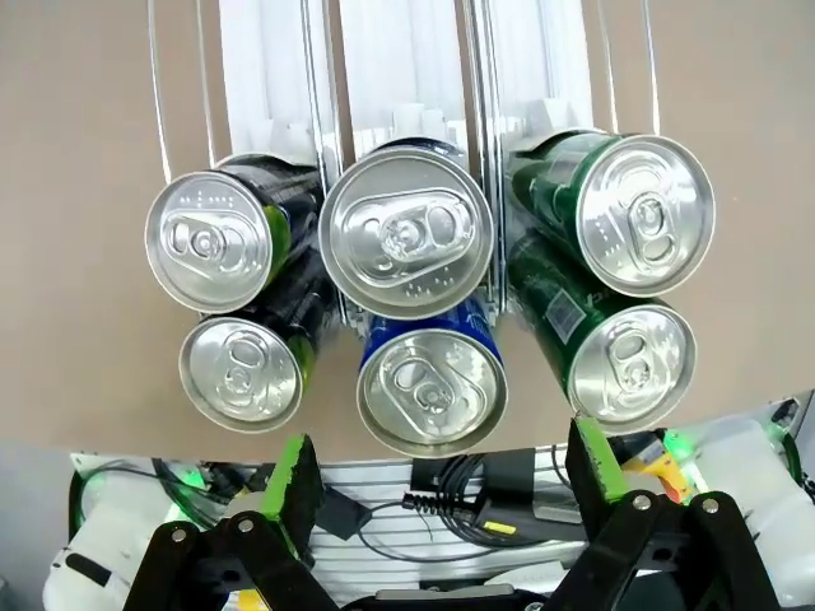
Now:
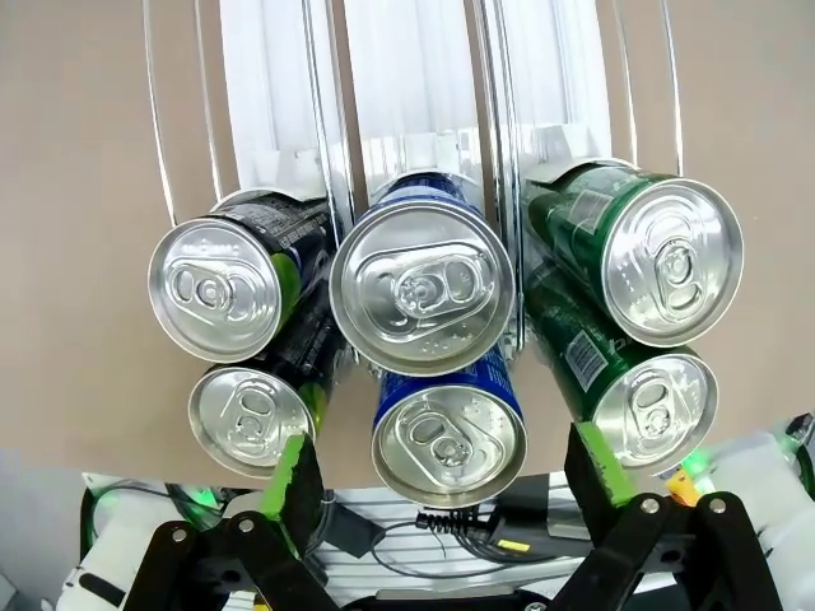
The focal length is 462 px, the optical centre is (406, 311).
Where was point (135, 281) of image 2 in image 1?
[128, 253]
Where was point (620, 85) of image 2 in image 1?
[603, 66]
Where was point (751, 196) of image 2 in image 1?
[733, 176]
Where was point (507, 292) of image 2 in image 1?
[486, 236]
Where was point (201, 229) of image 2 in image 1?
[198, 183]
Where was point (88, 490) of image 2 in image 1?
[77, 473]
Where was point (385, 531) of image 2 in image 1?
[371, 512]
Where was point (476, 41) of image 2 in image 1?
[464, 21]
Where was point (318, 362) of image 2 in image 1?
[307, 320]
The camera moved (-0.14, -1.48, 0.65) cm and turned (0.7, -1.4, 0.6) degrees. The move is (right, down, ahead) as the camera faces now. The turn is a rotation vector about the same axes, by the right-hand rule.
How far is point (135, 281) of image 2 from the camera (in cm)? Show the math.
Same point in image 1: (128, 253)
Lens distortion: too large to triangulate
Depth: about 28.4 cm
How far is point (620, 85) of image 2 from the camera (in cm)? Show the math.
Same point in image 1: (603, 66)
Lens distortion: too large to triangulate
Depth: about 22.4 cm
